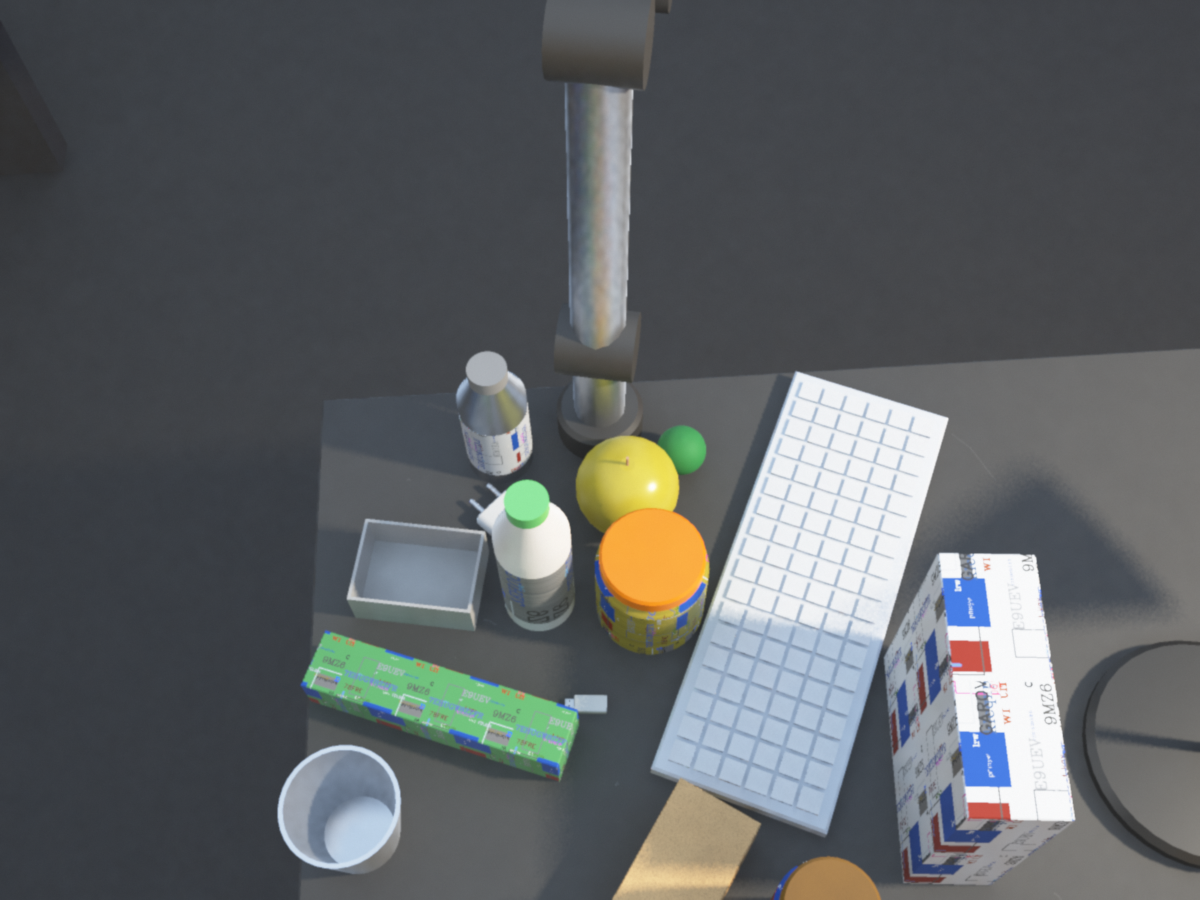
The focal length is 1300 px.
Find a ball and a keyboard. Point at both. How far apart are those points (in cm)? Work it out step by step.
Ball: at (683, 448), depth ≈ 102.5 cm
Keyboard: at (803, 605), depth ≈ 98.5 cm
Gap in the image plane ≈ 14.8 cm
Depth gap = 102.5 - 98.5 = 4.0 cm
Distance = √(gap in the image plane² + depth gap²) = √(14.8² + 4.0²) = 15.3 cm
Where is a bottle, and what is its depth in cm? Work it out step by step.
Location: (534, 558)
Opposite edges: (496, 559), (571, 551)
Apparent span = √((571 - 496)² + (559 - 551)²) = 75 px
Real span ≈ 5.2 cm
Depth = focal length × real span / apparent span = 1300 × 5.2 / 75 = 90.1 cm
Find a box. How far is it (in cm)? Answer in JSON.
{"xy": [975, 723], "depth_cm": 75.9}
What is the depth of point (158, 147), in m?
2.21
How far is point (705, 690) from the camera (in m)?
0.95
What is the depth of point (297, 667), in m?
1.76
